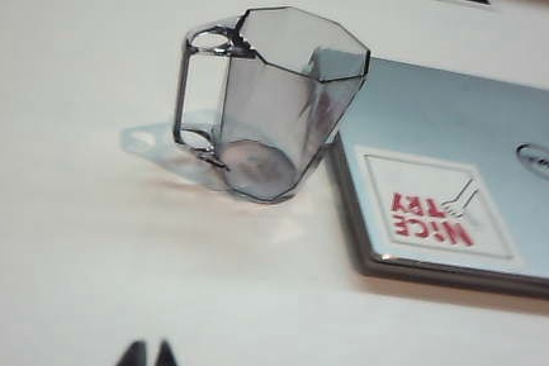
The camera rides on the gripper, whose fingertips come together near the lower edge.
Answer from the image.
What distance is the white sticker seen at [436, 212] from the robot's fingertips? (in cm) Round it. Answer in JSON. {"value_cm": 31}
